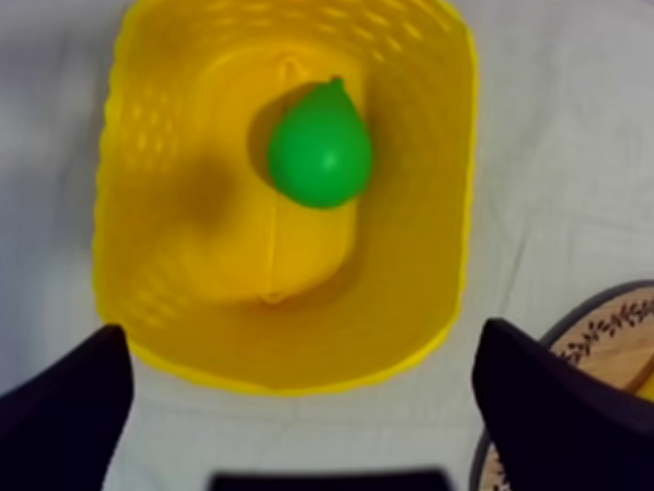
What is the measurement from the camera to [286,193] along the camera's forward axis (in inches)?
12.42

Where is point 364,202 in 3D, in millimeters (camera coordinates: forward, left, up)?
(365, -27, 30)

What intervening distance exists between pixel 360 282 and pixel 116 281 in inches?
6.90

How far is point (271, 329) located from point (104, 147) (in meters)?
0.160

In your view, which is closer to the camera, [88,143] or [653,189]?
[88,143]

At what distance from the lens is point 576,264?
1.299 feet

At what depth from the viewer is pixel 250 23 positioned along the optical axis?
1.016ft

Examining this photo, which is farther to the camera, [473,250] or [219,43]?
[473,250]

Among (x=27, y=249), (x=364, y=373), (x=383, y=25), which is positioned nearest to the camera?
(x=364, y=373)

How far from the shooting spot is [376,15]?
0.959ft

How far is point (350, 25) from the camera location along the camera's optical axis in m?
0.311

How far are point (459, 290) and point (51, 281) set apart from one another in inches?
11.38

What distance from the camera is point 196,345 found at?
0.270 meters

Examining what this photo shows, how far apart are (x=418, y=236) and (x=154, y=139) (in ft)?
0.557

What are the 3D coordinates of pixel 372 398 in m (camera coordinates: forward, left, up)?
(0.382, -0.036, -0.117)

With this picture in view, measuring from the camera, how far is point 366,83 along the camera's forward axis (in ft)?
1.162

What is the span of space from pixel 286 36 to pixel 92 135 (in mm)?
159

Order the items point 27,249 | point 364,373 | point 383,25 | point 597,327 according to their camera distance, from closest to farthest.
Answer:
1. point 364,373
2. point 383,25
3. point 27,249
4. point 597,327

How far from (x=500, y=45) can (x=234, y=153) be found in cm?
23.3

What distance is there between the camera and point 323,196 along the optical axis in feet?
1.015

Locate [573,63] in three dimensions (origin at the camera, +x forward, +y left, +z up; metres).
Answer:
(0.390, -0.216, 0.157)

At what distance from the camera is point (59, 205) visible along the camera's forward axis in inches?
13.59
